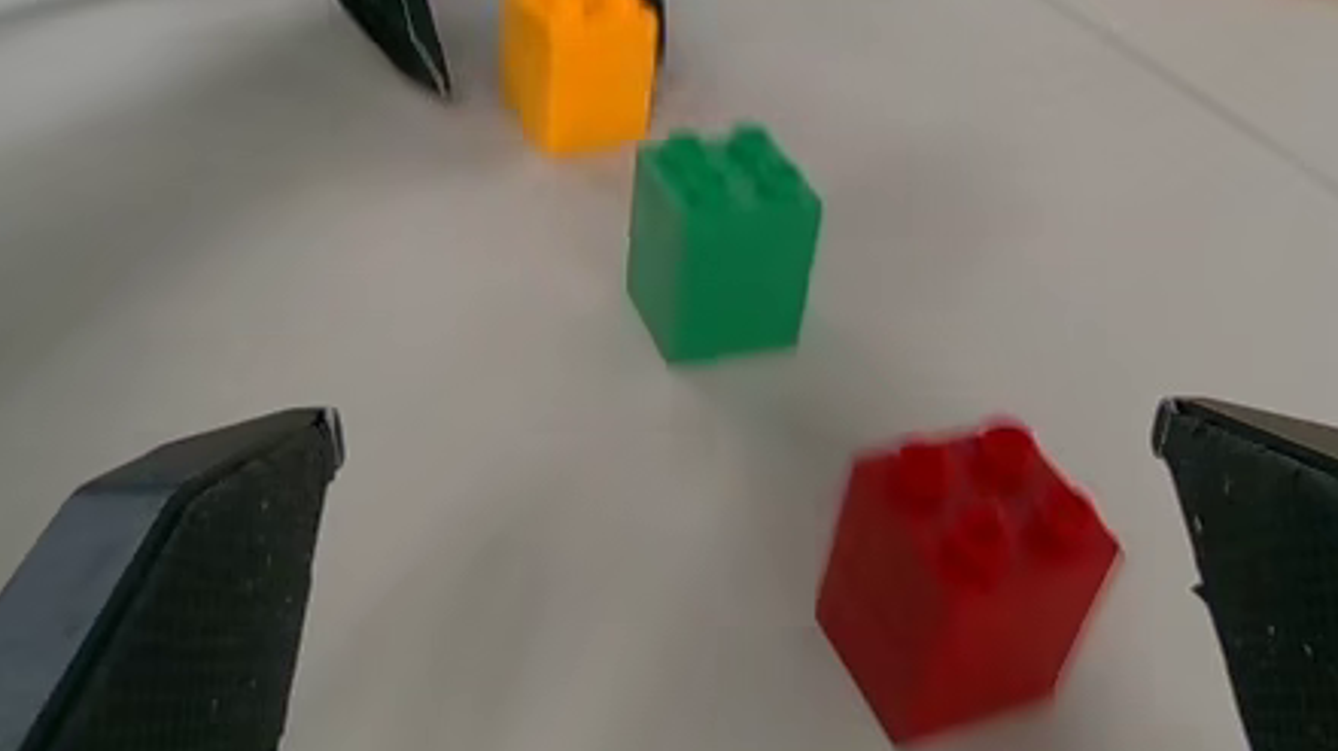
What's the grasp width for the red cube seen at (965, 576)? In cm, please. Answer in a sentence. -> The estimated width of the red cube seen at (965, 576) is 5.1 cm.
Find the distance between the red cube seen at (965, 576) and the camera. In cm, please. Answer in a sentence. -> The red cube seen at (965, 576) sits 18.1 cm from the camera.
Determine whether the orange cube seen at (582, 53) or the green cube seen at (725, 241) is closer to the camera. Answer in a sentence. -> Weighing the orange cube seen at (582, 53) against the green cube seen at (725, 241) for camera distance, the nearer is the green cube.
